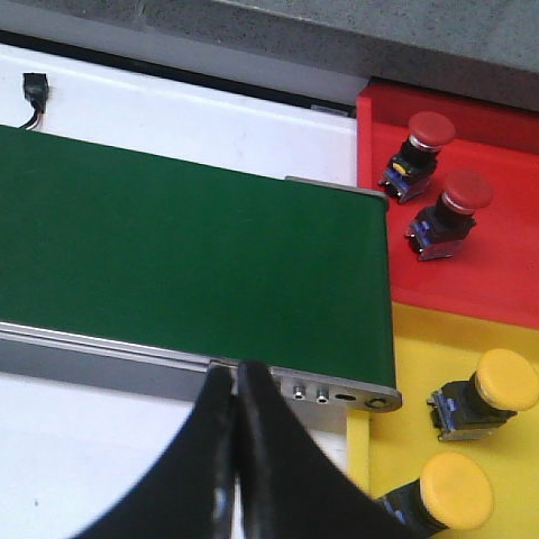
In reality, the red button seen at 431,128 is 3.6 centimeters wide.
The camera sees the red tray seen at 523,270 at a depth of 46.8 centimeters.
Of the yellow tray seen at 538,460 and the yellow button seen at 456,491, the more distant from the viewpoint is the yellow tray.
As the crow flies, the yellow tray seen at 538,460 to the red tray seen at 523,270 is 16.3 centimeters.
